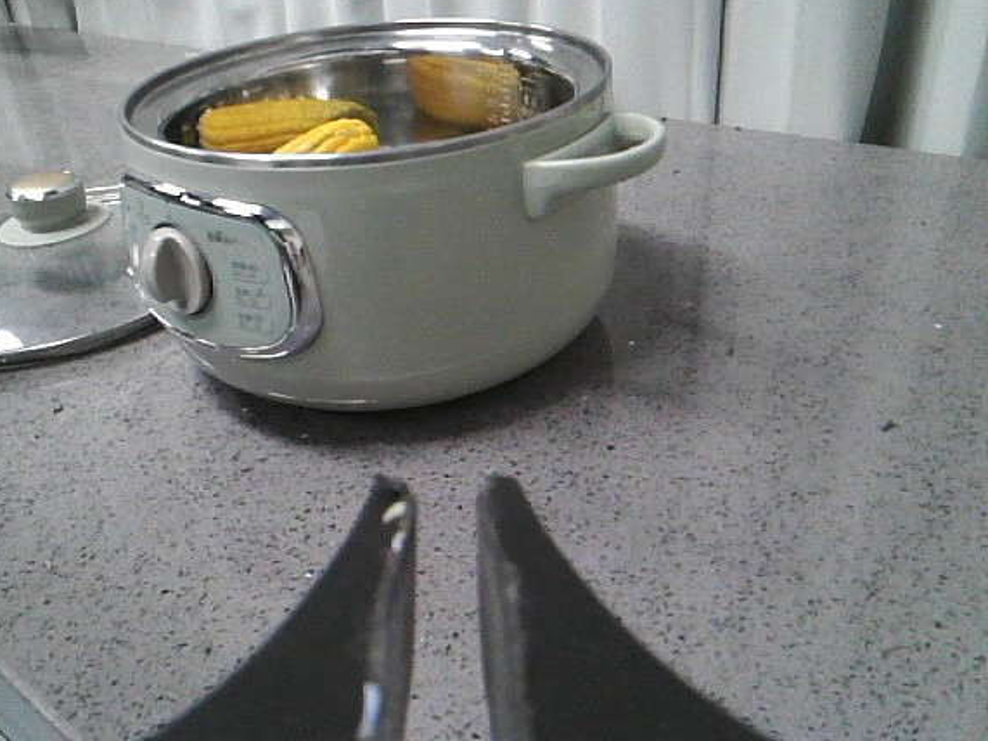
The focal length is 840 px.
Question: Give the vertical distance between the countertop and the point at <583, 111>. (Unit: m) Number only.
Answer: 0.131

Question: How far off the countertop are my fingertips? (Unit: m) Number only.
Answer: 0.159

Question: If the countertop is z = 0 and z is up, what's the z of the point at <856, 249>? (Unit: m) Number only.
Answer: 0.000

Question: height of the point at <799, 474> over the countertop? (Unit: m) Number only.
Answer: 0.000

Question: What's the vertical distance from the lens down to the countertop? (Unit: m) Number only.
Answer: 0.246

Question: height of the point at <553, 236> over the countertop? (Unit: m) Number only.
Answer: 0.085

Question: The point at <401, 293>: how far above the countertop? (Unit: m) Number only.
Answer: 0.076

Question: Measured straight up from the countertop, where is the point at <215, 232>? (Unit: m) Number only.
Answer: 0.105

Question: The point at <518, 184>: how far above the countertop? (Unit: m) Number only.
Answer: 0.113

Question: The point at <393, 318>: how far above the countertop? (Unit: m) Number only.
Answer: 0.065

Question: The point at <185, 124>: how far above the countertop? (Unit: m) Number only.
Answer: 0.116

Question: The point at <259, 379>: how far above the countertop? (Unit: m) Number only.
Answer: 0.032

